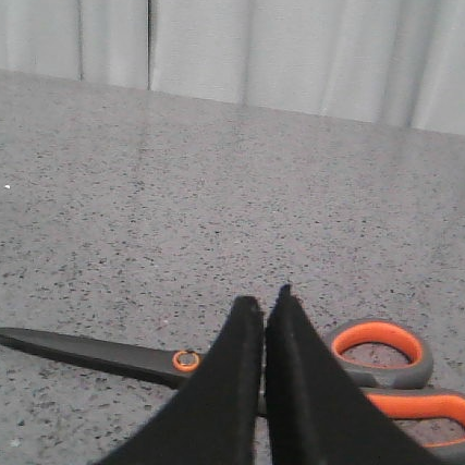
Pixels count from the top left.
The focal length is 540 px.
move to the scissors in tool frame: 5 centimeters to the right, 9 centimeters down, 8 centimeters forward
